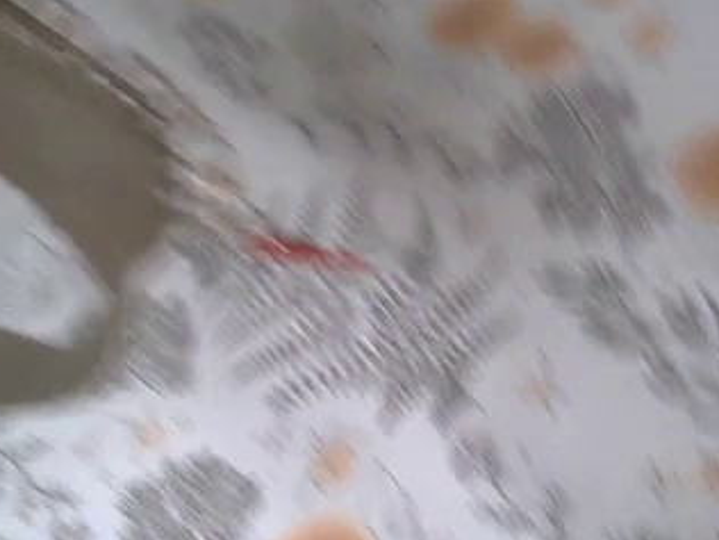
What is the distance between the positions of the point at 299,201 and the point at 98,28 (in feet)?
0.715

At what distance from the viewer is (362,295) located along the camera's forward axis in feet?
1.088

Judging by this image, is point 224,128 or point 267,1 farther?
point 267,1

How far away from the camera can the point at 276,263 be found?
0.358 meters

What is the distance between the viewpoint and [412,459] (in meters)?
0.284

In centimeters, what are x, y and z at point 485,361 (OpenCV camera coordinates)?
(4.2, 3.1, 29.5)

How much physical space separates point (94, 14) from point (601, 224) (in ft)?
1.142

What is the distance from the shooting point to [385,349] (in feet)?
1.028

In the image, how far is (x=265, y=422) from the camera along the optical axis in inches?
12.39

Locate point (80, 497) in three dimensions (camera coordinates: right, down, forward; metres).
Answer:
(-0.104, 0.085, 0.326)

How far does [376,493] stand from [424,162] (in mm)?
139

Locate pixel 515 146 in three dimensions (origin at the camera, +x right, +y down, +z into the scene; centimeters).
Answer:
(6.0, -4.7, 34.5)

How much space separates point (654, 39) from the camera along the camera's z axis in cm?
35.0

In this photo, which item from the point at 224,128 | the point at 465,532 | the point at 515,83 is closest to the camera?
the point at 465,532

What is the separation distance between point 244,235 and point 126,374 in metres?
0.075

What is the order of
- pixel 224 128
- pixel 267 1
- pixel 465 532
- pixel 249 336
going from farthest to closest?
pixel 267 1 → pixel 224 128 → pixel 249 336 → pixel 465 532

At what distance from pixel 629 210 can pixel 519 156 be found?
0.052 m

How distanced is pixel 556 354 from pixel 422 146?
0.379ft

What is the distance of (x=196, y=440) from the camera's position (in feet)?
1.055

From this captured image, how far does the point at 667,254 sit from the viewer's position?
11.53 inches

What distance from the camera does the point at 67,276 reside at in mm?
402
